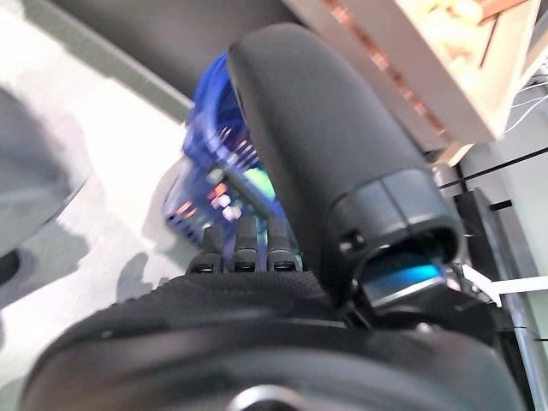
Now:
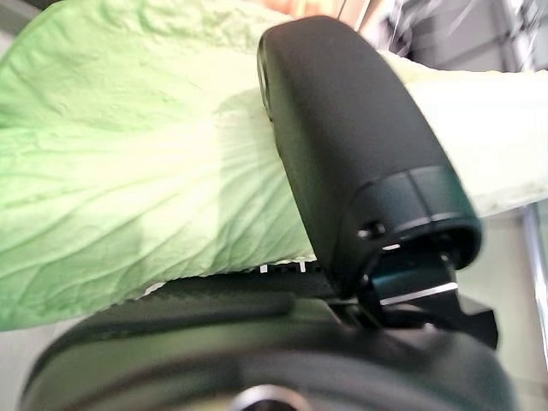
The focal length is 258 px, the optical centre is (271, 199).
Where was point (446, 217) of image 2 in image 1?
on the gripper
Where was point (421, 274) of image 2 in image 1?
on the gripper
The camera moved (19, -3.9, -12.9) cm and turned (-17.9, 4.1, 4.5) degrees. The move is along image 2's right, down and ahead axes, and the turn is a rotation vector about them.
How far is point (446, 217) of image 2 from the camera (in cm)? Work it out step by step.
Same point in image 1: it moves with the camera, so can't triangulate
Depth ≈ 4.6 cm
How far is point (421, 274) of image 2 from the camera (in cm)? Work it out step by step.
Same point in image 1: it moves with the camera, so can't triangulate
Depth ≈ 5.3 cm
